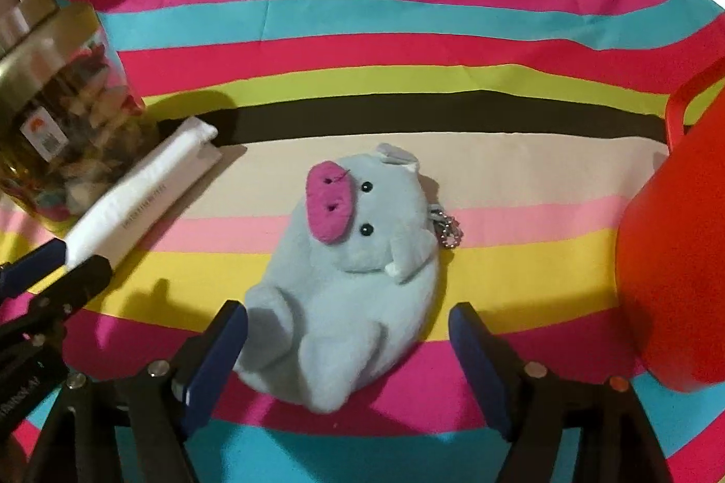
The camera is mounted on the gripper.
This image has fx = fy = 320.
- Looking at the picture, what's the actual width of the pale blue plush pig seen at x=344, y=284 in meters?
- 0.071m.
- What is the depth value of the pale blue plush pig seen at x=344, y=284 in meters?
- 0.130m.
